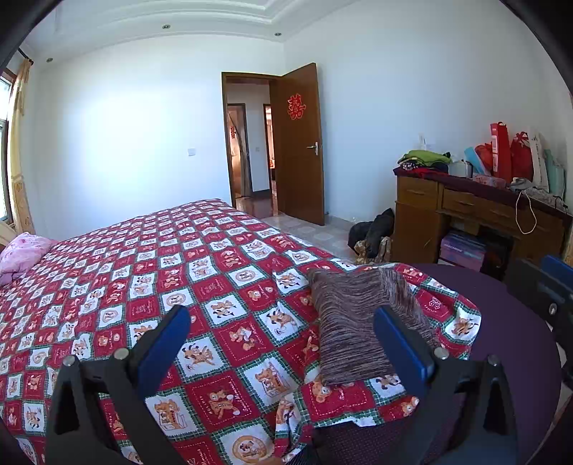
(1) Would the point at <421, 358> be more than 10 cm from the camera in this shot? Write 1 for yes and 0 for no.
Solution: 0
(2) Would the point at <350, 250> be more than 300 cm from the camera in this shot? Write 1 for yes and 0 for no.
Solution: 0
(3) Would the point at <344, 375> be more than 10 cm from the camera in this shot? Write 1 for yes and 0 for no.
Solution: 1
